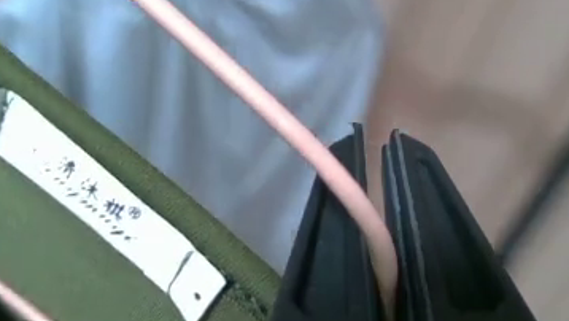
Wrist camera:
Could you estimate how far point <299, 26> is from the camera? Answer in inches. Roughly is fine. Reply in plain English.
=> From the viewpoint of this photo, point <299, 26> is 20 inches away.
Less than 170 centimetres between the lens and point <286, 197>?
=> yes
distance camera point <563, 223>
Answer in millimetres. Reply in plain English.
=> The estimated depth of point <563, 223> from the camera is 773 millimetres.
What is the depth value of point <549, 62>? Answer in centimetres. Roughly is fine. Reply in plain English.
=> The distance between the lens and point <549, 62> is 67 centimetres.
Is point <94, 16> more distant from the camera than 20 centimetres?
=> yes
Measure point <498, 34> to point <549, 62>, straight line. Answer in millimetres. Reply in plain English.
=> The distance of point <498, 34> from point <549, 62> is about 79 millimetres.
